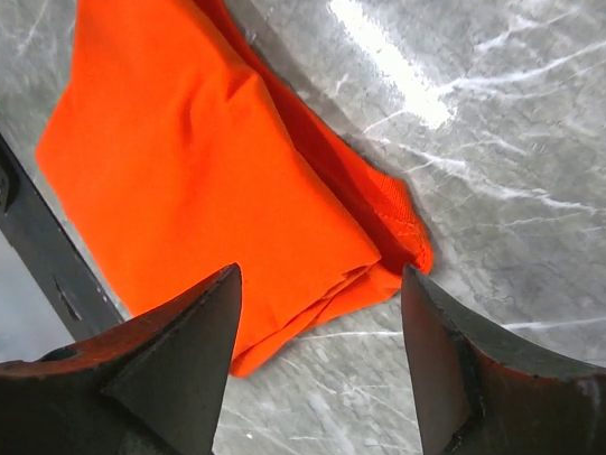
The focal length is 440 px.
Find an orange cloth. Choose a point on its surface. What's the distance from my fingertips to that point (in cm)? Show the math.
Where the fingertips would meet: at (319, 276), depth: about 14.9 cm
Orange cloth: at (187, 165), depth: about 23.4 cm
Ahead = object depth - fingertip depth = 23.4 - 14.9 = 8.5 cm
Right of the fingertips: about -7.3 cm
Down from the fingertips: about -4.9 cm
Straight-line distance = sqrt(ahead^2 + right^2 + down^2) = sqrt(8.5^2 + (-7.3)^2 + (-4.9)^2) = 12.2 cm
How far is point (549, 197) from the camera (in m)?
0.17
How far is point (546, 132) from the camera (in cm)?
16.2
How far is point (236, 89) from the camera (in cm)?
20.2
